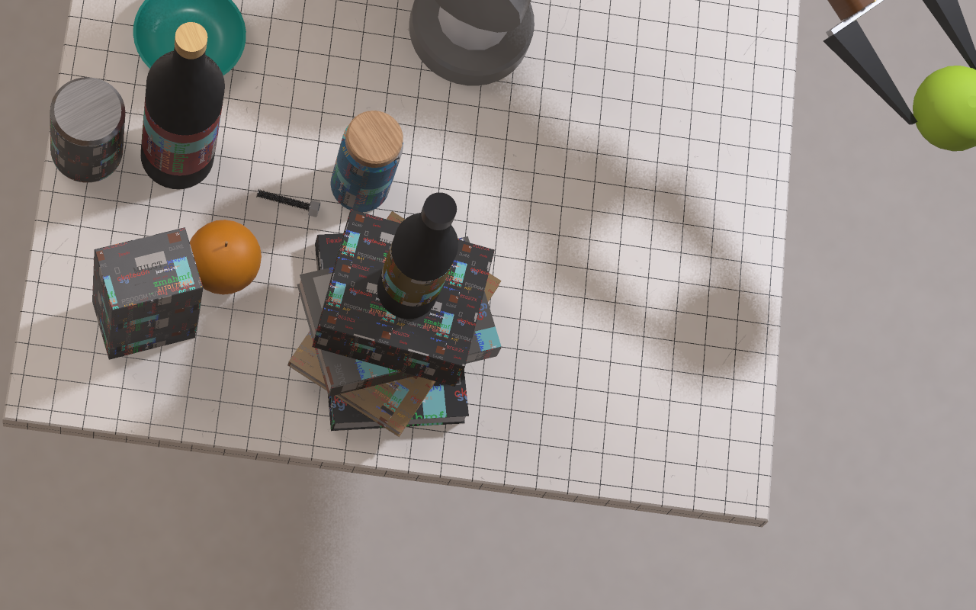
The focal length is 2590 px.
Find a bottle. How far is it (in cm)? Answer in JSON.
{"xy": [182, 112], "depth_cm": 249.0}
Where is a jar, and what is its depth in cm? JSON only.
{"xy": [367, 161], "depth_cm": 256.5}
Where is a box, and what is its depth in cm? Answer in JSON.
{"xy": [146, 293], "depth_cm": 246.5}
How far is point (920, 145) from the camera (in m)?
3.799
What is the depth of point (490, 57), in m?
2.737
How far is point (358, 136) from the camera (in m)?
2.571
